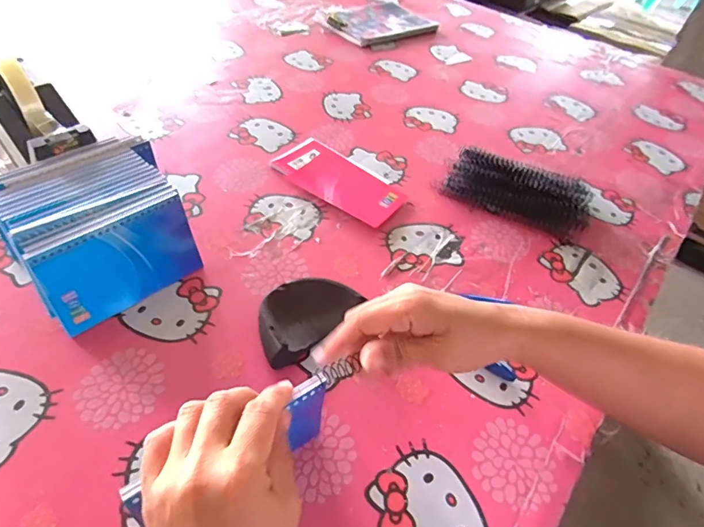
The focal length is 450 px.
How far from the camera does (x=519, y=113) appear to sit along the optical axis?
2.452 feet

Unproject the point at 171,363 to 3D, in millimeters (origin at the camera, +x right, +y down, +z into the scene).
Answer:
(-152, 83, 369)

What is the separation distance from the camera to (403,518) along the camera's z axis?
0.327 meters

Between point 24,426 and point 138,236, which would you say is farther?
point 138,236

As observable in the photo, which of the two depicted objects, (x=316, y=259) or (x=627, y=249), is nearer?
(x=316, y=259)

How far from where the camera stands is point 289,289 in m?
0.411

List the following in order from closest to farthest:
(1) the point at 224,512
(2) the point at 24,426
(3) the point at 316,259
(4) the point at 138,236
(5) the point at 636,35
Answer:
1. (1) the point at 224,512
2. (2) the point at 24,426
3. (4) the point at 138,236
4. (3) the point at 316,259
5. (5) the point at 636,35

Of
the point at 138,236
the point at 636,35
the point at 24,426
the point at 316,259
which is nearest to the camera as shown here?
the point at 24,426

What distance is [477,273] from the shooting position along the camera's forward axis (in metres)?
0.494

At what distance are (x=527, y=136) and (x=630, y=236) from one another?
21.4 cm

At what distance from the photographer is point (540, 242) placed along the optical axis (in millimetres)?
542

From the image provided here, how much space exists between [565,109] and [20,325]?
828 mm

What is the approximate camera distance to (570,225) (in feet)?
1.810

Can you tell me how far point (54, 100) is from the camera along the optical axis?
450 mm

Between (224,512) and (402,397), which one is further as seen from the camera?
(402,397)

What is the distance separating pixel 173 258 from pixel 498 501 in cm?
33.3

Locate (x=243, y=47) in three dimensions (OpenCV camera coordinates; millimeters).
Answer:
(-195, -387, 774)

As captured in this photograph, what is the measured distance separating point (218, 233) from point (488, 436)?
0.318 meters

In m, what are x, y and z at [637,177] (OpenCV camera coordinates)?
(0.392, -0.121, 0.661)

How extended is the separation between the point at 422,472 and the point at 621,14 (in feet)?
8.635

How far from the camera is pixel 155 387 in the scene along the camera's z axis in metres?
0.353

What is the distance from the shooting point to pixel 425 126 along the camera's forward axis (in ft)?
2.232

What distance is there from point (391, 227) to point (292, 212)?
11.5 centimetres
